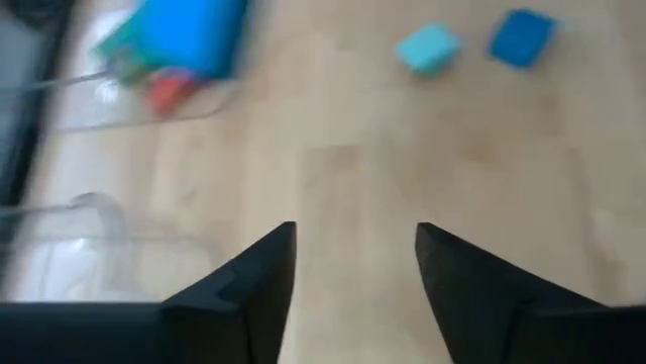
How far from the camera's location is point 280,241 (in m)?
0.09

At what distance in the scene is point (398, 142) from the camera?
24.4 centimetres

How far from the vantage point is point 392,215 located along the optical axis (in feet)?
0.75

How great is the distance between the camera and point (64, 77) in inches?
14.62

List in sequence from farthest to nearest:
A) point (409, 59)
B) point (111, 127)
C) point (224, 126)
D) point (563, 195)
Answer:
point (111, 127) → point (224, 126) → point (409, 59) → point (563, 195)

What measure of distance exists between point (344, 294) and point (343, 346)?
0.03 metres

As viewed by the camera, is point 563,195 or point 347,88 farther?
point 347,88

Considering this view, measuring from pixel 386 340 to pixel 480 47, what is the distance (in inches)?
8.74

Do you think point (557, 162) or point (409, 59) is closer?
point (557, 162)

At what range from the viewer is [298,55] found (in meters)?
0.29

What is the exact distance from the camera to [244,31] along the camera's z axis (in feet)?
1.04

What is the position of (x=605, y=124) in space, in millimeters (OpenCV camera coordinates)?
(180, -39, 209)

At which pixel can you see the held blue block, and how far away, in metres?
(193, 35), 0.296 metres

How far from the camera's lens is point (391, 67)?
0.26 metres

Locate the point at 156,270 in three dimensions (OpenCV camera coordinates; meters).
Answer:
(-0.139, 0.070, 0.268)

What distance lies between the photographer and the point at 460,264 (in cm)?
7.7

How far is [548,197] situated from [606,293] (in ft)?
0.20

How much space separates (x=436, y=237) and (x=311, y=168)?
172 millimetres
